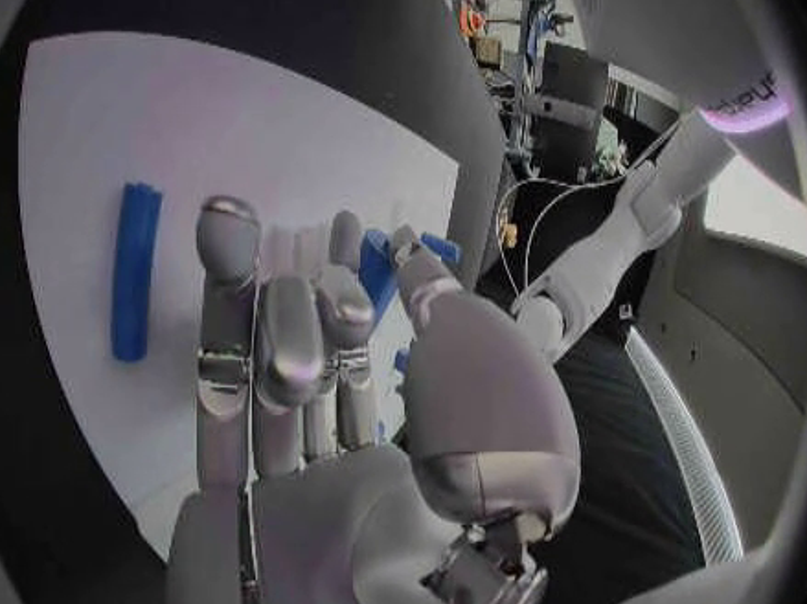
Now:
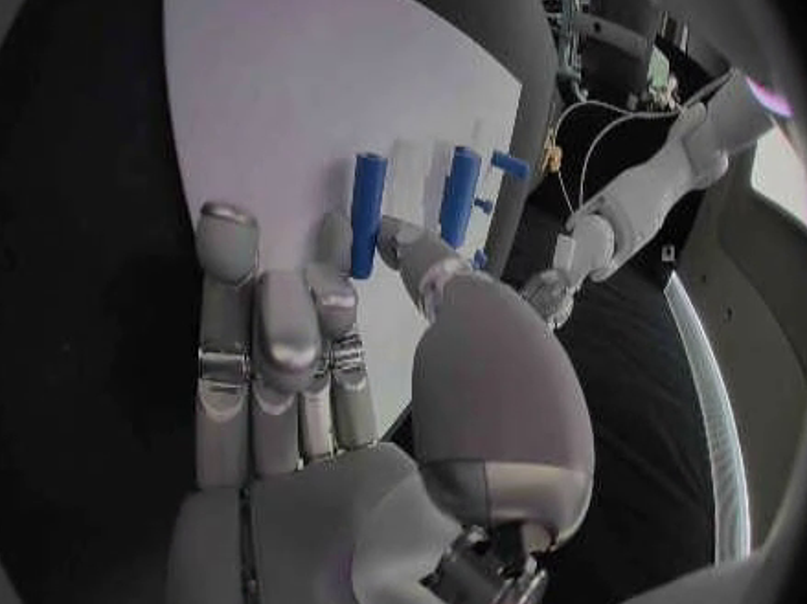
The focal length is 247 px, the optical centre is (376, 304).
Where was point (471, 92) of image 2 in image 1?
[388, 174]
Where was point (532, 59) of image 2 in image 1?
[471, 139]
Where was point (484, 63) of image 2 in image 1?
[406, 142]
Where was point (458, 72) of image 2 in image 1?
[368, 152]
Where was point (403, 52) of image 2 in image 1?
[284, 132]
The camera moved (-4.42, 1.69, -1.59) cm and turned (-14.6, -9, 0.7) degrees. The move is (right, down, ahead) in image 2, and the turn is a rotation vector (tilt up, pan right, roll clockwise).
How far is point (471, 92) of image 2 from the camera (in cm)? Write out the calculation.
Match in image 1: (388, 174)
Lens distortion: too large to triangulate
Depth ≈ 16.8 cm
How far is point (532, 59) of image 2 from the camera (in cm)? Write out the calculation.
Match in image 1: (471, 139)
Lens distortion: too large to triangulate
Depth ≈ 26.4 cm
